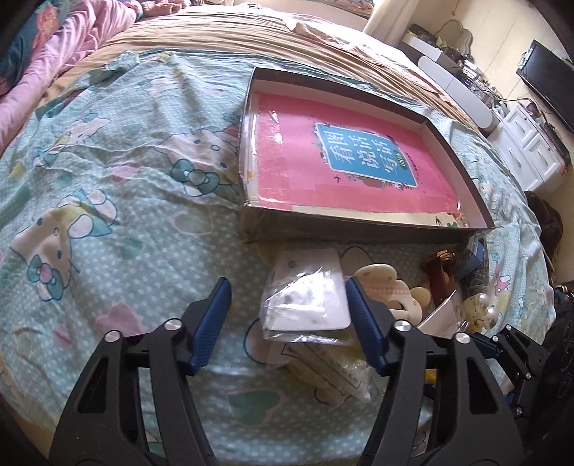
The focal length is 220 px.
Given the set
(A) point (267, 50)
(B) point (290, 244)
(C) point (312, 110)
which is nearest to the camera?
(B) point (290, 244)

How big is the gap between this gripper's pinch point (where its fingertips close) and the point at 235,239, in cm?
4.7

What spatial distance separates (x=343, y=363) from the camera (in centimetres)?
10.3

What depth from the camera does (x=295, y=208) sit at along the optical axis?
17.1 centimetres

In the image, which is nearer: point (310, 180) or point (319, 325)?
point (319, 325)

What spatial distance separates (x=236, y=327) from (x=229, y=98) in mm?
251

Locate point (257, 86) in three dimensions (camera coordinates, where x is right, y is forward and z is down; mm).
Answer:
(-38, 246, -187)

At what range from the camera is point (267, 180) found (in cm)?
17.9

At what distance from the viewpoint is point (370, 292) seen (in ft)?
0.414

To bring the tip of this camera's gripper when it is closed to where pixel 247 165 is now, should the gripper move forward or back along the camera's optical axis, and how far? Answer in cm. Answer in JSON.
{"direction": "forward", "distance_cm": 5.1}

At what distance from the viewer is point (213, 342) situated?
3.34 inches

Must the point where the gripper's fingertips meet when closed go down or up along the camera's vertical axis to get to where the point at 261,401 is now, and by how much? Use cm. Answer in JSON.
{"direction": "down", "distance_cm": 6.3}

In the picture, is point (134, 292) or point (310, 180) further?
point (310, 180)

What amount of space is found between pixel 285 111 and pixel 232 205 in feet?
0.506

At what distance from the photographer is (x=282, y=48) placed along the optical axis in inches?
16.02

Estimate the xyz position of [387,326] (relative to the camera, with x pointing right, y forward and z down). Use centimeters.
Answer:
(4.0, 7.6, 3.9)

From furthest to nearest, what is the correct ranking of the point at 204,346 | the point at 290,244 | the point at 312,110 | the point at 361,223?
the point at 312,110
the point at 290,244
the point at 361,223
the point at 204,346

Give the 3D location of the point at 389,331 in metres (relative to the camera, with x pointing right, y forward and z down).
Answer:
(0.040, 0.073, 0.040)

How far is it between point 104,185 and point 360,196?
0.760ft

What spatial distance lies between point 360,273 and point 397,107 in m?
0.306

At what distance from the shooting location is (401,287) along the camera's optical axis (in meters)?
0.131

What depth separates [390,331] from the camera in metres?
0.072

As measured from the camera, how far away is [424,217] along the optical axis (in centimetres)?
20.7

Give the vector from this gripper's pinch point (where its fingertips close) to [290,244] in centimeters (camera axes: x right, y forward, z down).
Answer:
(0.3, 2.4, -2.4)

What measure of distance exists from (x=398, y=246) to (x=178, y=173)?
19.8cm

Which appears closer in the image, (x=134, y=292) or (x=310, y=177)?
(x=134, y=292)

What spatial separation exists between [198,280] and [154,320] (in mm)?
38
